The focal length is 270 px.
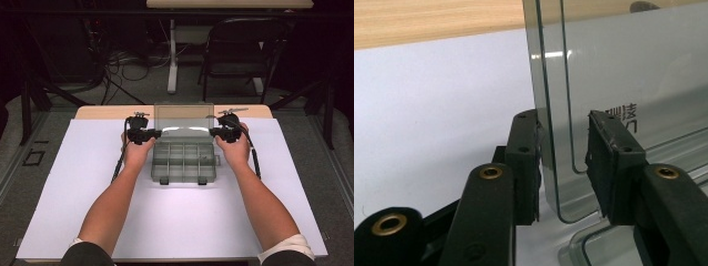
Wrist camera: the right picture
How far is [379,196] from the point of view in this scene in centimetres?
13.1

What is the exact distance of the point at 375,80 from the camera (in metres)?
0.161

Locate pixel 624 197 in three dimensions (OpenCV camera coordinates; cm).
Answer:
(2.9, 2.0, 8.2)

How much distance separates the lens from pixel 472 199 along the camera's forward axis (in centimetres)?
6.6

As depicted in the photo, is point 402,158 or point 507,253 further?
point 402,158

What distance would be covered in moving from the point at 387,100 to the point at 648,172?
14.5 cm

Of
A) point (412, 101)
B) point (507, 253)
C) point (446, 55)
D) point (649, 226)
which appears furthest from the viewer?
point (446, 55)

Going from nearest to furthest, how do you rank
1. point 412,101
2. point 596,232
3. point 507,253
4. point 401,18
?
point 507,253 → point 596,232 → point 412,101 → point 401,18

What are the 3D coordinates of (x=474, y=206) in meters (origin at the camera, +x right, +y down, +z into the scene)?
(-0.013, 0.017, 0.063)

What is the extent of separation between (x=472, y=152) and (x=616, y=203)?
9.1 centimetres

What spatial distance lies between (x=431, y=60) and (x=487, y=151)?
7.3cm

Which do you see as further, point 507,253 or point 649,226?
point 649,226

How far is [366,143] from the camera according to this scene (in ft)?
0.467

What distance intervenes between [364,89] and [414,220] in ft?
0.407

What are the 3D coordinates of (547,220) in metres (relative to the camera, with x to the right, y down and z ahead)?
(0.009, 0.046, 0.139)

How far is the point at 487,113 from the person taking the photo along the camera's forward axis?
0.164 meters

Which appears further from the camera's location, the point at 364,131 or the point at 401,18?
the point at 401,18

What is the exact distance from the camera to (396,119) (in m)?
0.152

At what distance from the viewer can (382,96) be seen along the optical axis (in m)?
0.157

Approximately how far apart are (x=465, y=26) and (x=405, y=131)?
11.7cm

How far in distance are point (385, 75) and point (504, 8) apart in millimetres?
130

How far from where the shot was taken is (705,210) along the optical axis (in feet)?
0.191

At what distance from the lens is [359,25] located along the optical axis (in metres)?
0.205
